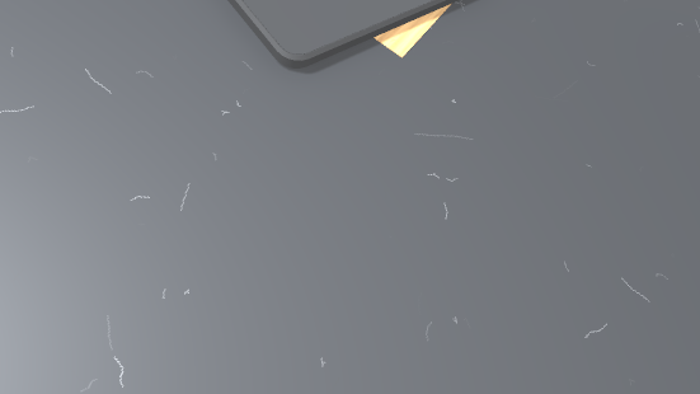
the spot at <289, 122> distance from lens = 21 cm.
proximity winner the spot at <53, 309> vs the spot at <513, 55> = The spot at <53, 309>.
camera-to-phone @ <337, 4> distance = 23 cm.
the spot at <518, 151> camera distance = 23 cm.
camera depth of the spot at <120, 97> = 19 cm.
the spot at <554, 305> depth (from camera) = 20 cm.
the spot at <550, 170> z-depth = 23 cm.
